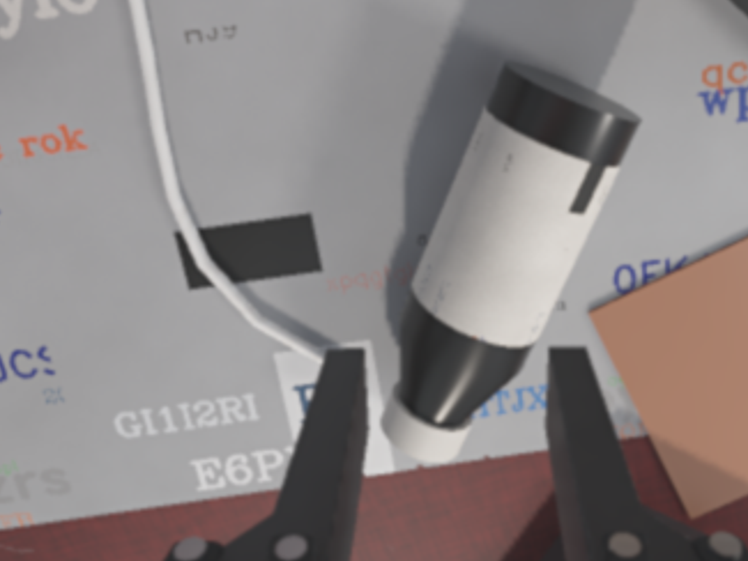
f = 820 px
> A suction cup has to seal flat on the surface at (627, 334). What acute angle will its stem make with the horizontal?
90°.
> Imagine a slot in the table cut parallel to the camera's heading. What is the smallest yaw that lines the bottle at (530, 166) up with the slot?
16°.
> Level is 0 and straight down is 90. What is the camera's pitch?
65°.
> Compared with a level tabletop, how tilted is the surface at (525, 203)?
13°.
